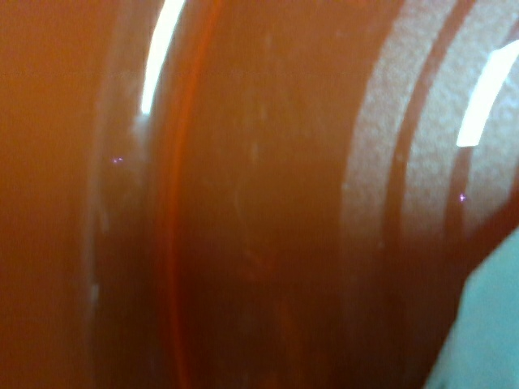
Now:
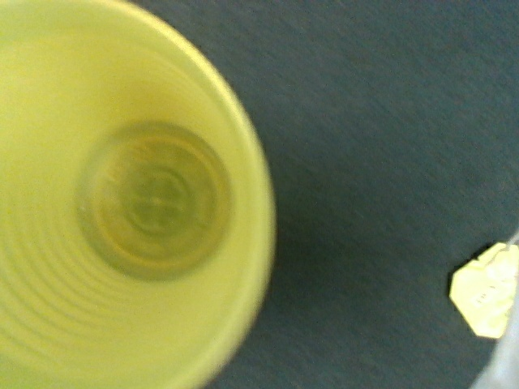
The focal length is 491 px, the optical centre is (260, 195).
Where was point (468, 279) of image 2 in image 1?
out of view
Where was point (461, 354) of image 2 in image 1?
out of view
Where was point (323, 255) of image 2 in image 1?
out of view
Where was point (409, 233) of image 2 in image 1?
out of view
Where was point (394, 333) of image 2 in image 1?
out of view
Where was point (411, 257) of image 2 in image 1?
out of view
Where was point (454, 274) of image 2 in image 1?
out of view
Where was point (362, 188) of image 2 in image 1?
out of view
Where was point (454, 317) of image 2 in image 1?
out of view
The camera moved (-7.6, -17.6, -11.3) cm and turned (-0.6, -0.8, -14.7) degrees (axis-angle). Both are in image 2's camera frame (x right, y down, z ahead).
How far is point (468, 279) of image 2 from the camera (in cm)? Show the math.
In image 1: out of view, so can't triangulate
Depth by eye: about 17.1 cm
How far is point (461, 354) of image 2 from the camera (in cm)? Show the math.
In image 1: out of view, so can't triangulate
Depth by eye: about 17.1 cm
